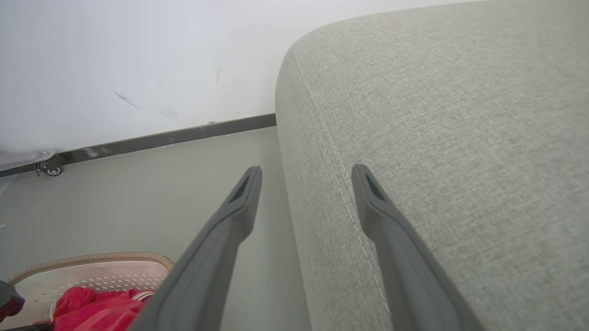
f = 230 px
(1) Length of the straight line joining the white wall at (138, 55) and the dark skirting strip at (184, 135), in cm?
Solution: around 25.3 cm
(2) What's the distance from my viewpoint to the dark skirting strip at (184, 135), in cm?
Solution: around 74.1 cm
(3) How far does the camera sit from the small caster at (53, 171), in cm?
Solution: around 68.6 cm
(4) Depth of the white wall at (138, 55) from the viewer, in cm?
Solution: around 55.2 cm
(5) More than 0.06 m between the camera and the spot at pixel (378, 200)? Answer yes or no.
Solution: yes
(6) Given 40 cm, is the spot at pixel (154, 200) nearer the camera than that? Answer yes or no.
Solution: no
